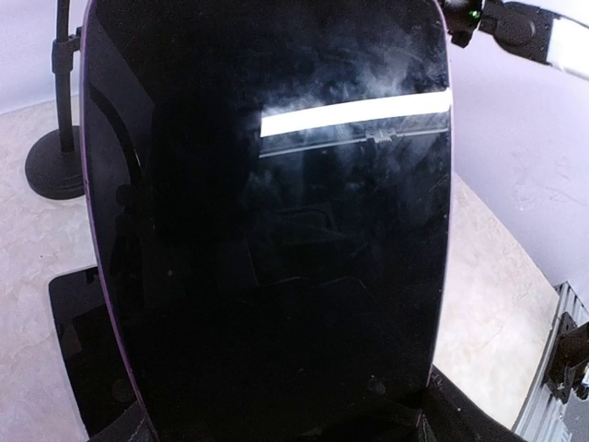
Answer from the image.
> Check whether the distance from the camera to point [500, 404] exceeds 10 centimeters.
yes
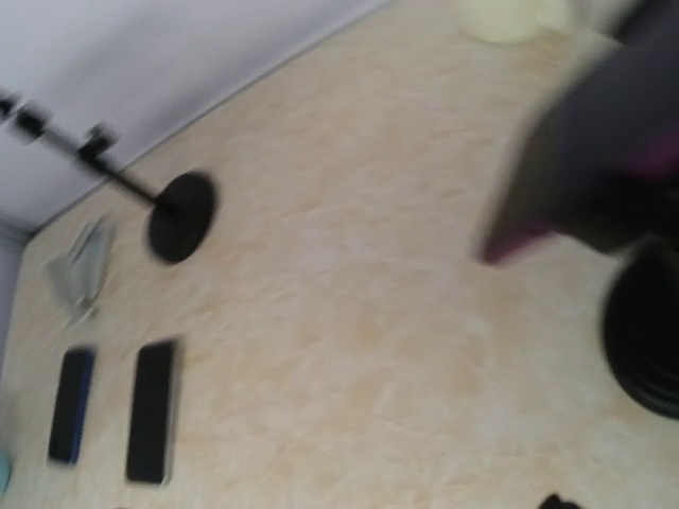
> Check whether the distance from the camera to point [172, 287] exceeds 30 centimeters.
yes
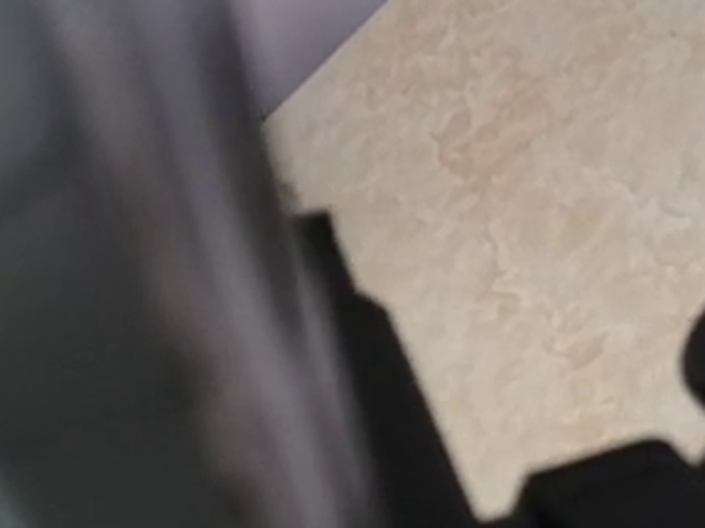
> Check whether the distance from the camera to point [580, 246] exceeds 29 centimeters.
yes
